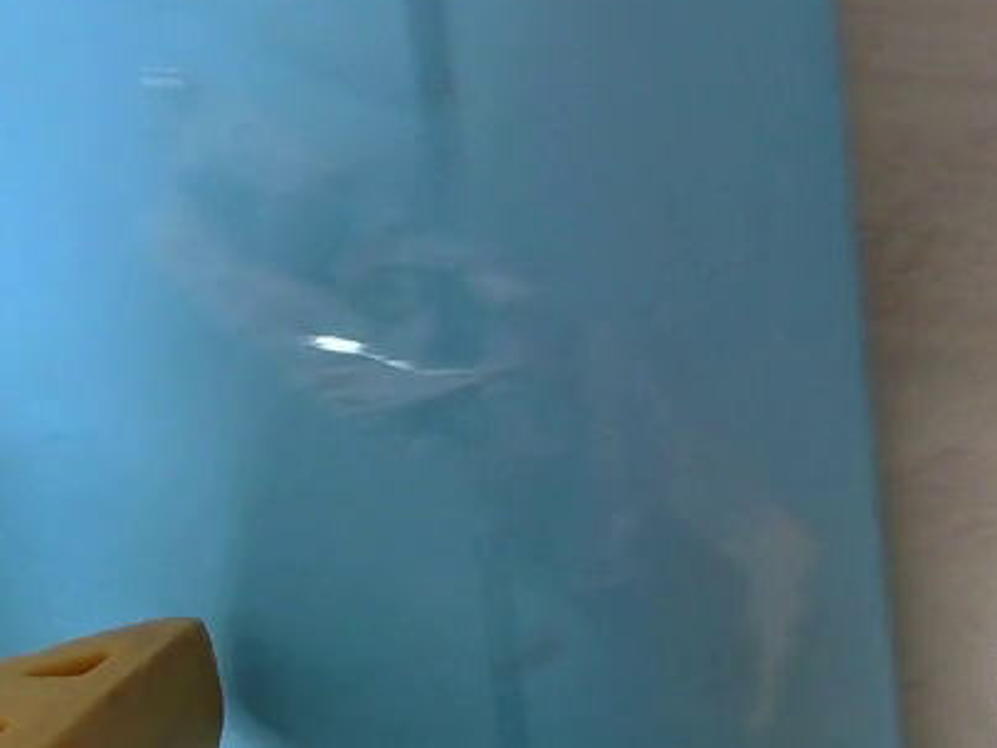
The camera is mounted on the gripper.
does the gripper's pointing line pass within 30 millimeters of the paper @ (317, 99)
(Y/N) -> N
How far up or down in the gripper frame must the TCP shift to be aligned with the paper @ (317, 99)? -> up by 51 millimeters
